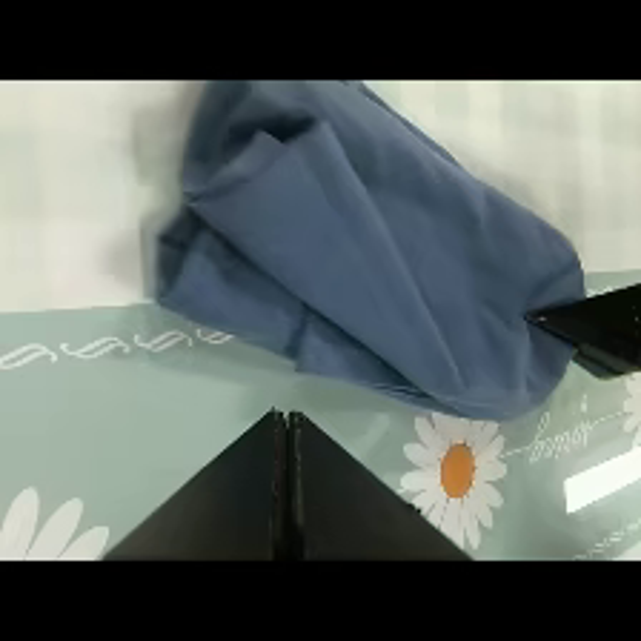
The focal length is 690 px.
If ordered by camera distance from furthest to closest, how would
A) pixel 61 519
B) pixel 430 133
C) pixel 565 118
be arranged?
pixel 565 118 > pixel 430 133 > pixel 61 519

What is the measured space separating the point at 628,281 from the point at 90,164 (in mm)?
507

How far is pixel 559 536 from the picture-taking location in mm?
551

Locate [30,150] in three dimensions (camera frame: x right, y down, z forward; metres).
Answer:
(-0.114, -0.077, 0.292)

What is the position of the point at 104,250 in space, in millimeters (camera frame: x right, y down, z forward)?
(-88, -37, 313)

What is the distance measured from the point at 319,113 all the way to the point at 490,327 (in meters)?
0.195

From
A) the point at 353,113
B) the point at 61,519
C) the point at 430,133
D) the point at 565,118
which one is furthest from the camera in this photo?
the point at 565,118

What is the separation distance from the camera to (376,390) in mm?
419

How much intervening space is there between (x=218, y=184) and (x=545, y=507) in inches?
14.80

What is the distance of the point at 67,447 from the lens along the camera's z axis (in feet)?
0.986

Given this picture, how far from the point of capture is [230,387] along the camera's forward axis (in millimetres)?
355

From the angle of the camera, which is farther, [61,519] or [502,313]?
[502,313]

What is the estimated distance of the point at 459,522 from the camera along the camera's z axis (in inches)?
18.53

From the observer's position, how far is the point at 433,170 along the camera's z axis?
0.408 m

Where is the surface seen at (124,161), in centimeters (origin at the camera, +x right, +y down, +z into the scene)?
(-8.1, -7.9, 31.9)

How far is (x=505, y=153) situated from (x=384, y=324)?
8.17 inches

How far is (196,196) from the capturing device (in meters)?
0.333

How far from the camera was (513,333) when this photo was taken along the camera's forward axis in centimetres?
47.6

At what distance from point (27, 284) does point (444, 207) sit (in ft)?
0.821

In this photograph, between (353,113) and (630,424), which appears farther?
(630,424)

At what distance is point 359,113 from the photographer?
0.375m

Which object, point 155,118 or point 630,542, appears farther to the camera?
point 630,542

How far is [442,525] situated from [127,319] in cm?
26.2
